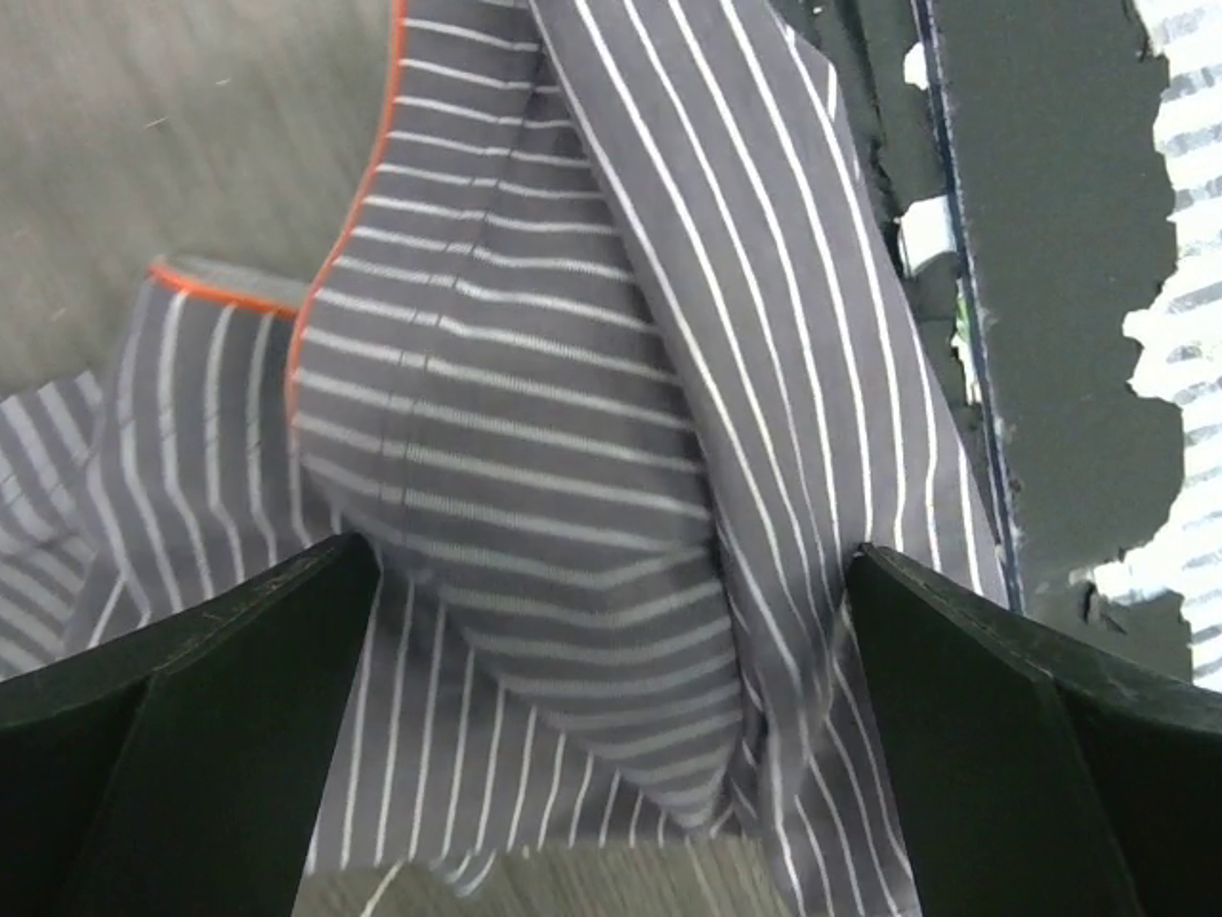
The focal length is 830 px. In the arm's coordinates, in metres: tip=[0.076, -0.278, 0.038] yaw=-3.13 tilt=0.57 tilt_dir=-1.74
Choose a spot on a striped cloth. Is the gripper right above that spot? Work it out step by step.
Striped cloth: at (589, 390)
Spot straight below the gripper: (606, 562)
Offset right in the picture ≈ -0.004 m
Offset up in the picture ≈ 0.034 m
Picture right, in the arm's axes = (cos(yaw), sin(yaw)) = (cos(-3.13), sin(-3.13)) = (-1.000, -0.012)
Picture up, in the arm's axes = (-sin(yaw), cos(yaw)) = (0.012, -1.000)
Move = offset right × picture right + offset up × picture up = -0.004 × (-1.000, -0.012) + 0.034 × (0.012, -1.000) = (0.004, -0.034) m
New position = tip + move = (0.076, -0.278) + (0.004, -0.034) = (0.080, -0.312) m
Length of the move = √(0.004² + (-0.034)²) = 0.034 m
Lined up (within 0.02 m)? 0.034 ≥ 0.02, so no
